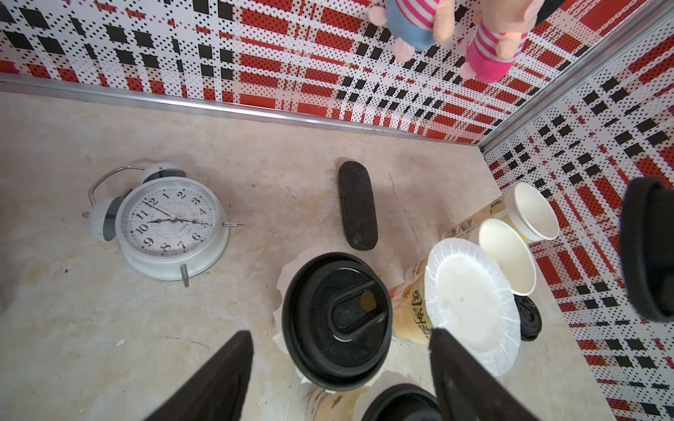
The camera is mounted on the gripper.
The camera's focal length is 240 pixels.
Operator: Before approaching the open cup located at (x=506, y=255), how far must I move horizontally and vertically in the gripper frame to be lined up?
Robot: 22.8 cm right; 11.3 cm down.
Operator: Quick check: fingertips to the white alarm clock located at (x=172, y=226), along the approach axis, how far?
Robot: 17.7 cm.
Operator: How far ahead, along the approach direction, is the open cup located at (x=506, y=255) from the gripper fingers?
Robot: 20.0 cm.
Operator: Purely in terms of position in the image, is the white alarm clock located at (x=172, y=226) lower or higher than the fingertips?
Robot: Higher.
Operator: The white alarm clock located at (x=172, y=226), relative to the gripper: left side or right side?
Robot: Left.
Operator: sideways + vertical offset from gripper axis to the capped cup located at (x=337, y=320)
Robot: 0.2 cm left; 5.3 cm down.
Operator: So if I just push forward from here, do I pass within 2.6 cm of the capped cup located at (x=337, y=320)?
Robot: No.
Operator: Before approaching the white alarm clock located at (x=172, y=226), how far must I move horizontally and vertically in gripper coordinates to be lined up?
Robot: 19.7 cm left; 5.5 cm down.
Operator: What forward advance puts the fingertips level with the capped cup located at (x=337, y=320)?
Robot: 5.3 cm.
